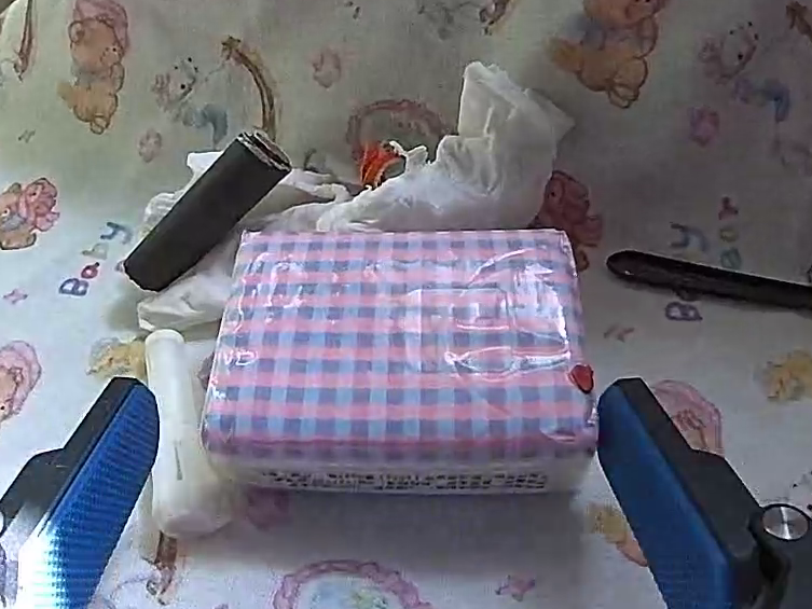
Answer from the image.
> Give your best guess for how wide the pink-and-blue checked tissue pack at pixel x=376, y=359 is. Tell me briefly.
Measured across, the pink-and-blue checked tissue pack at pixel x=376, y=359 comes to 0.07 metres.
